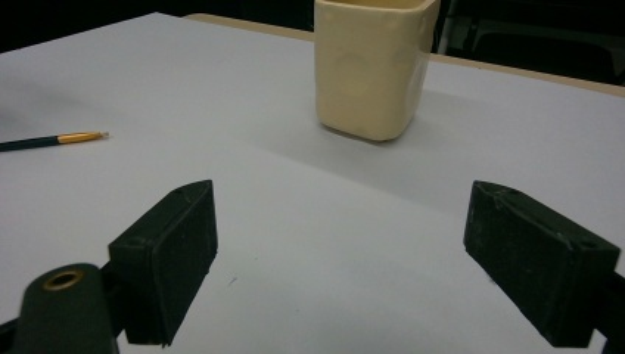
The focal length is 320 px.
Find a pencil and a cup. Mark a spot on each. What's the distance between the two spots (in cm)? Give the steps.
Pencil: at (64, 139), depth ≈ 28.6 cm
Cup: at (373, 33), depth ≈ 22.3 cm
Gap in the image plane ≈ 27.4 cm
Depth gap = 28.6 − 22.3 = 6.3 cm
Straight-line distance = √(gap in the image plane² + depth gap²) = √(27.4² + 6.3²) = 28.1 cm
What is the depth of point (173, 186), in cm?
24.7
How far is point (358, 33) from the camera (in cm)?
22.8
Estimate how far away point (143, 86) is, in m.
0.381
